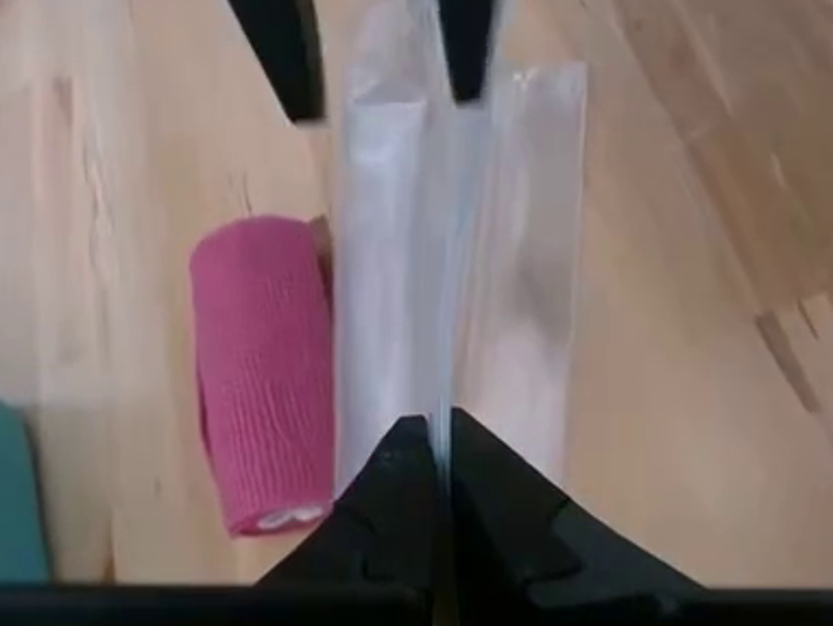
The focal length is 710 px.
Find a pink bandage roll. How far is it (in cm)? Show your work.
Pixel: (262, 317)
Endpoints: (255, 219), (276, 530)
Span in pixels = sqrt((276 - 255)**2 + (530 - 219)**2) = 312 px
Actual span ~ 10.2 cm
Distance from the camera = focal length * actual span / span in pixels = 710 * 10.2 / 312 = 23.2 cm
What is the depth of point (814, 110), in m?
0.18
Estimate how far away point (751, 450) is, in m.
0.17
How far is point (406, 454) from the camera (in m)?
0.09
